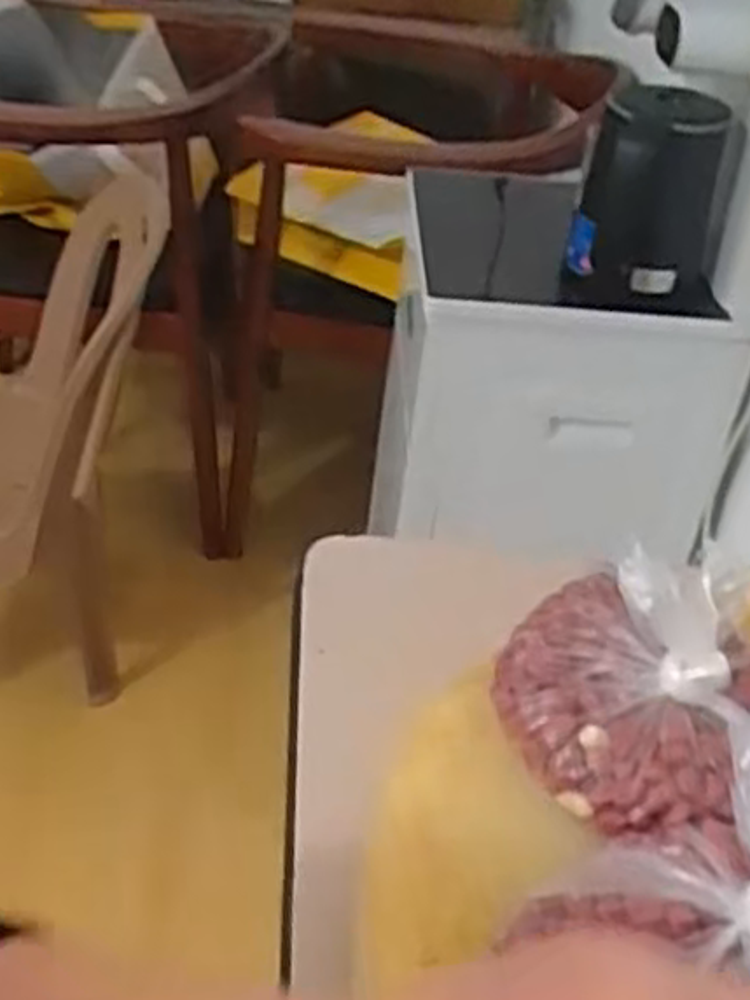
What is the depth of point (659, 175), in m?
1.014
